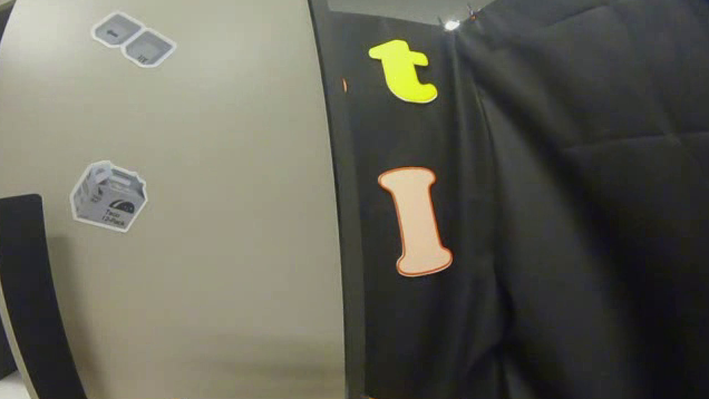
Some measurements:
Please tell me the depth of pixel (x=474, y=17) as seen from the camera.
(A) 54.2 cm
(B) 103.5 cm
B
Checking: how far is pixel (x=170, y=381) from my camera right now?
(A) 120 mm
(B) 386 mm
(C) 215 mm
C
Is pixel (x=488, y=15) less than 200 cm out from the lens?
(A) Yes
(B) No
A
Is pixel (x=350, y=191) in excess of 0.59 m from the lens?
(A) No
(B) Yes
A
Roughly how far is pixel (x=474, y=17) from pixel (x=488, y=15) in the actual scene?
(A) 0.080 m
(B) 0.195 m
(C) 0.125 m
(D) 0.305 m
A
